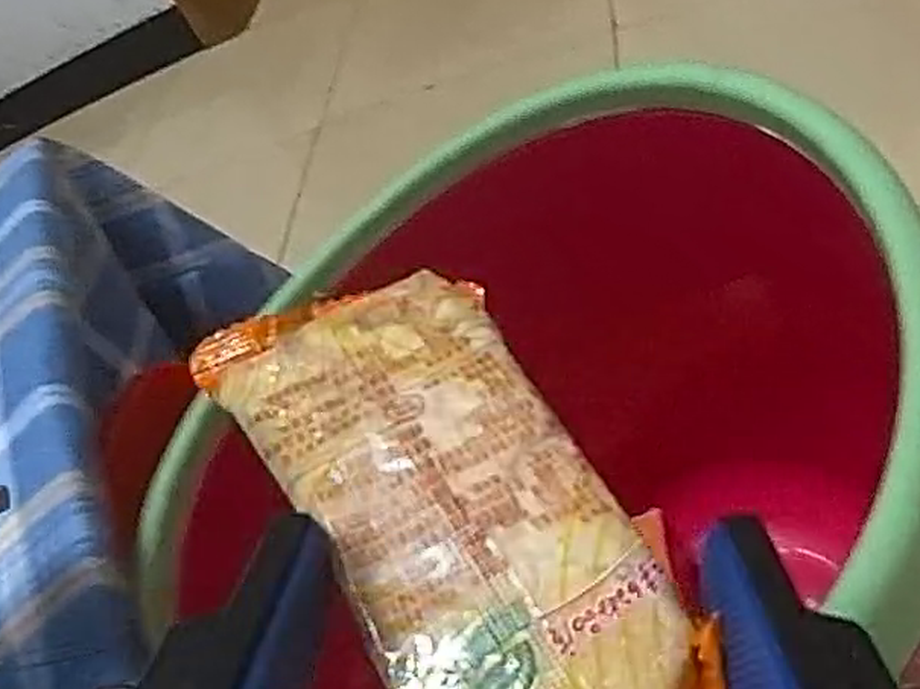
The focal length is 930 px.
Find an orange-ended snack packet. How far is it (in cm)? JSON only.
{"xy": [539, 654], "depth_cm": 10.4}
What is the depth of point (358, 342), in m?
0.14
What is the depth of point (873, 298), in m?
0.25
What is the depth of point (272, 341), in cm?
14.6
